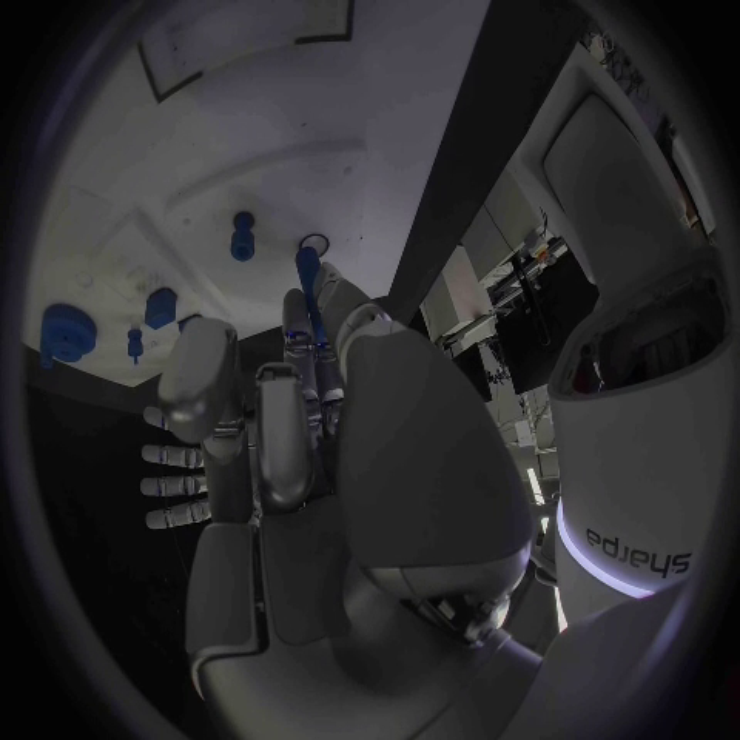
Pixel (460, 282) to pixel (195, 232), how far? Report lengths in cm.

About 154.2cm

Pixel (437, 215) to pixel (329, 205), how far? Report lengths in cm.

About 10.0cm

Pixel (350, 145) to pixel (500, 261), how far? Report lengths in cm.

About 104.9cm

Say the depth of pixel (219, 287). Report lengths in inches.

About 5.2in

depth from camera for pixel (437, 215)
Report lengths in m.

About 0.157m

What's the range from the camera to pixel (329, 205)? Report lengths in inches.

About 4.4in

